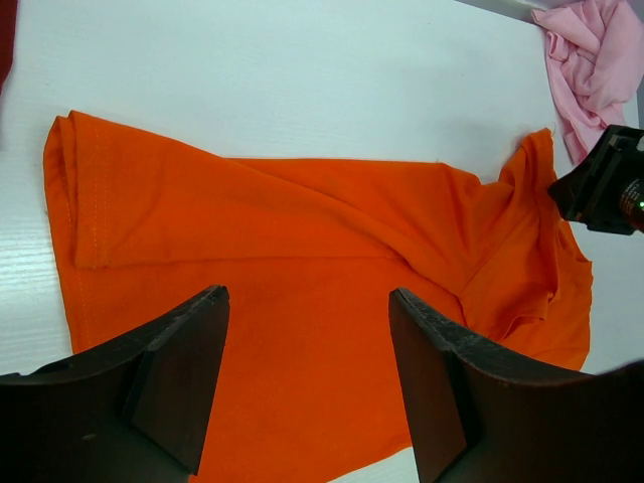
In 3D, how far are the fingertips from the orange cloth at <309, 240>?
The gap is 0.212 meters.
